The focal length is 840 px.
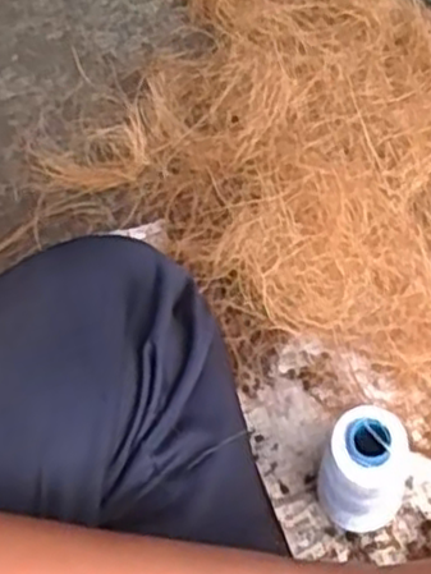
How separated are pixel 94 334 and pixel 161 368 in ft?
0.135

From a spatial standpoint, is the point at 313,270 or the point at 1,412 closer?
the point at 1,412

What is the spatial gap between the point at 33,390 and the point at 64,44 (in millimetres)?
443

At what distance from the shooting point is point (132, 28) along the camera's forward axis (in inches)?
31.49

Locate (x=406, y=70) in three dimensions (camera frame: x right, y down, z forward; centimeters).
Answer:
(14.9, -16.9, 63.1)

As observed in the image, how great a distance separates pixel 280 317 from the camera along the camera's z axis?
1.930 ft

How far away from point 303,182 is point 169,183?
0.140m

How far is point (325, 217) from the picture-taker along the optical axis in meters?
0.582

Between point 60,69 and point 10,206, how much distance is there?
15.4cm

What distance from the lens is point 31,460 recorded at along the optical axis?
458mm

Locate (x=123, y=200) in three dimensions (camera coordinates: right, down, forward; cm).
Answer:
(-7.6, -7.3, 70.3)

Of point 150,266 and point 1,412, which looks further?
point 150,266

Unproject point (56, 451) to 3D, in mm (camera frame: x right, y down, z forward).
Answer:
(-79, 82, 459)

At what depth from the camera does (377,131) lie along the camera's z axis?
0.632 meters

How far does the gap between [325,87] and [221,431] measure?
30.0cm

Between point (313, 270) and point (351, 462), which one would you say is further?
point (313, 270)

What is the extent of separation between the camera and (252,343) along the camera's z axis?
0.611 m

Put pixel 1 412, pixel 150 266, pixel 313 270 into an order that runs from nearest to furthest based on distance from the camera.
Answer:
pixel 1 412 < pixel 150 266 < pixel 313 270

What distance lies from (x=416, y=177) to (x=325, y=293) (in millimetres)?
120

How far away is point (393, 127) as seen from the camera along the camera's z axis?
63.0 cm

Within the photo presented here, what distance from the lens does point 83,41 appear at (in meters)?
0.794

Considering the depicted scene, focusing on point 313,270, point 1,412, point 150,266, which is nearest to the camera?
point 1,412

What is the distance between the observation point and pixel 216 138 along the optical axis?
25.80 inches
